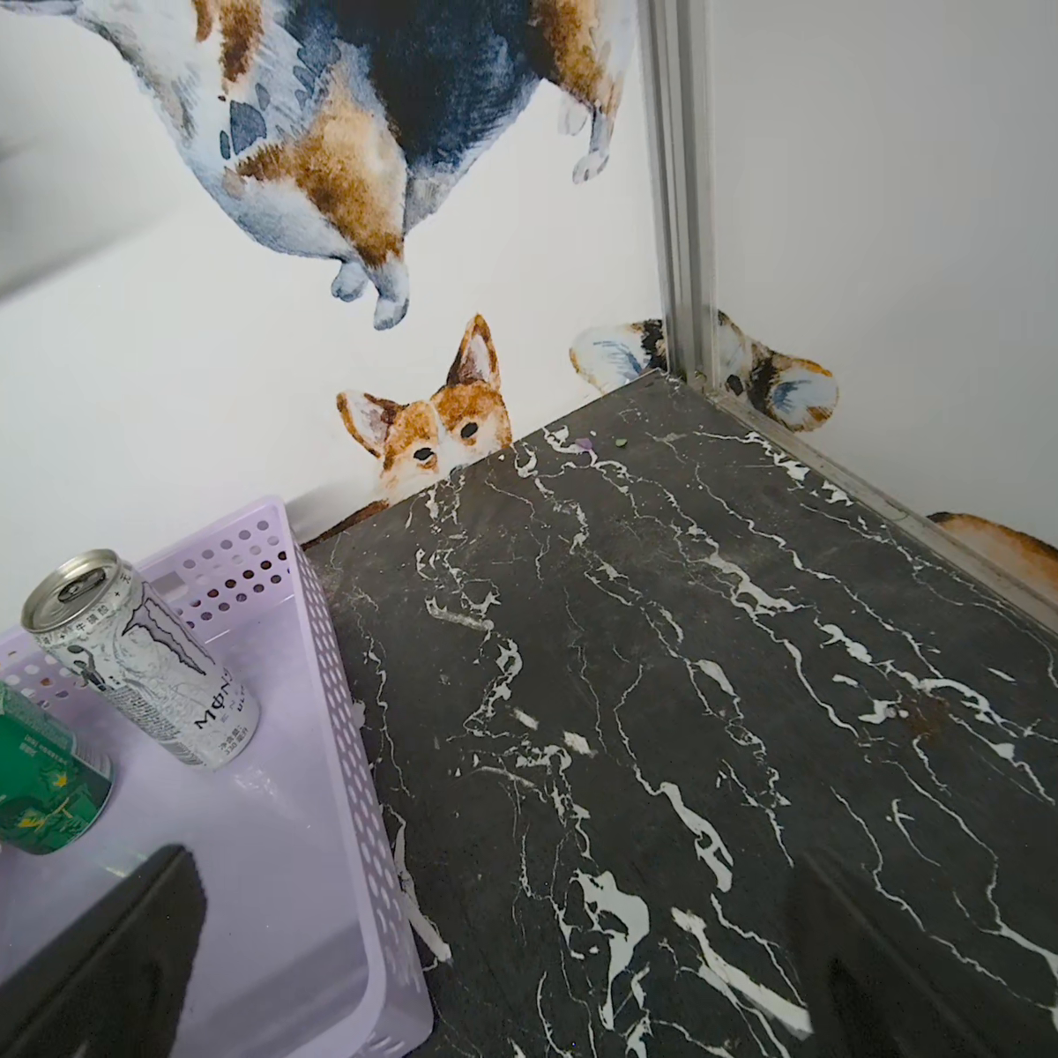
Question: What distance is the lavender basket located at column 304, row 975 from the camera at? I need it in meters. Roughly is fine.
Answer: 0.29 meters.

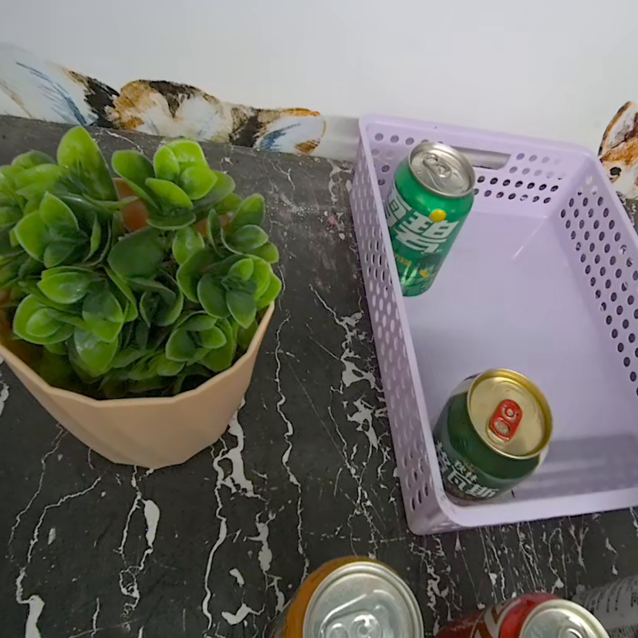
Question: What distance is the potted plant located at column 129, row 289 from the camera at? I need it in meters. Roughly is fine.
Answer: 0.24 meters.

